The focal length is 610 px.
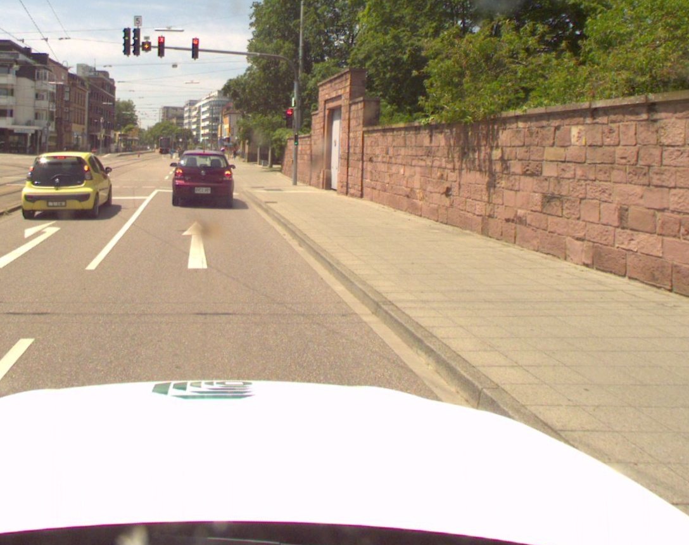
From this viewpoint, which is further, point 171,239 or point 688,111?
point 171,239

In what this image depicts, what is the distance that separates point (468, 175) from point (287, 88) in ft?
88.8

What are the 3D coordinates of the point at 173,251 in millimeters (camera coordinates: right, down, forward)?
(-2539, -252, 8861)

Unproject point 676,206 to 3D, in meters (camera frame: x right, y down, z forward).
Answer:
(3.09, -0.71, 6.92)

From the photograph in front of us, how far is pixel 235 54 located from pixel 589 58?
1619cm

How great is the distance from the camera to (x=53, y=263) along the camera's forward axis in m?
7.68

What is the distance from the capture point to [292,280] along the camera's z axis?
24.0 ft

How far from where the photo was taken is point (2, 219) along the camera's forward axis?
1177cm

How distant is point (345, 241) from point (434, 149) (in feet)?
13.4

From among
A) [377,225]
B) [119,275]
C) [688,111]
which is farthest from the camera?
[377,225]

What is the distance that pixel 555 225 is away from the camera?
350 inches

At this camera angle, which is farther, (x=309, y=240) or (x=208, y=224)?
(x=208, y=224)

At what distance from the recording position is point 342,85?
19487mm

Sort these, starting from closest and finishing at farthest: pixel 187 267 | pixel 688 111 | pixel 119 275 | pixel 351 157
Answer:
pixel 688 111 < pixel 119 275 < pixel 187 267 < pixel 351 157

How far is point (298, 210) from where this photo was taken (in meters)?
14.1

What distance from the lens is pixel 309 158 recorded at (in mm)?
25583

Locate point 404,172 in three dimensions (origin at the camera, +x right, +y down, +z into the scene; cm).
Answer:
(123, -224, 1442)

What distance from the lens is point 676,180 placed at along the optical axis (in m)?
6.91

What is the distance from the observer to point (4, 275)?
676 centimetres

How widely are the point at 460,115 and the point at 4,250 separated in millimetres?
7622

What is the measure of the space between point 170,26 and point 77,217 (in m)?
23.5

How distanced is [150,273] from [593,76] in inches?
294

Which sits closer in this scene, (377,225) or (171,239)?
(171,239)
